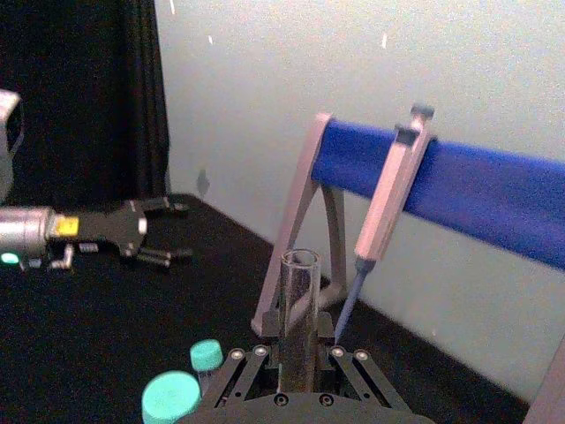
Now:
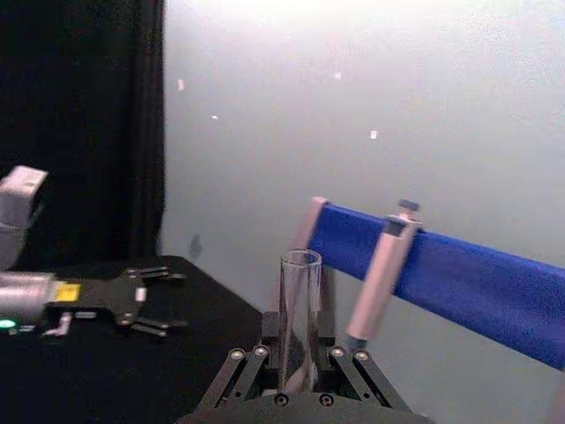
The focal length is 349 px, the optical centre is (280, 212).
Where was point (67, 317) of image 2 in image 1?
[71, 250]
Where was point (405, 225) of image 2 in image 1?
[417, 134]
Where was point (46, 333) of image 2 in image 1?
[52, 266]
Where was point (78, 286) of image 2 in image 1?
[77, 219]
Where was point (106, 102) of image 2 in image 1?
[93, 31]
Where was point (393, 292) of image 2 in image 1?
[403, 209]
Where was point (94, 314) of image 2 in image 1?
[97, 246]
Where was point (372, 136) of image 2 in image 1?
[383, 44]
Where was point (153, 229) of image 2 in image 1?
[159, 166]
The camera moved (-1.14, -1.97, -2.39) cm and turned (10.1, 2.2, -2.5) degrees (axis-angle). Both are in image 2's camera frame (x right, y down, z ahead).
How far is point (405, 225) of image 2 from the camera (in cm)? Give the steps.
In image 1: (417, 134)
Lens distortion: small
With the camera's turn undone = (417, 134) rotated by (-10.1, -2.2, 2.5) degrees = (401, 203)
Shift in y = 203 - 225 = -22 px
Pixels from centre = 203 - 212 = -9 px
Depth = (focal length * move down - pixels from centre * move ahead) / shift = (349 * (-1.97) - (-9) * (-2.39)) / (-22) = (-687.53 - 21.51) / (-22) = -709.04 / (-22) = 32.2 cm
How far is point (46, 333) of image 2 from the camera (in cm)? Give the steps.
In image 1: (52, 266)
Lens distortion: small
With the camera's turn undone = (52, 266) rotated by (-10.1, -2.2, 2.5) degrees = (18, 323)
Shift in x = 18 - 46 = -28 px
Pixels from centre = 18 - 280 = -262 px
Depth = (focal length * move right - pixels from centre * move ahead) / shift = (349 * (-1.14) - (-262) * (-2.39)) / (-28) = (-397.86 - 626.18) / (-28) = -1024.04 / (-28) = 36.6 cm
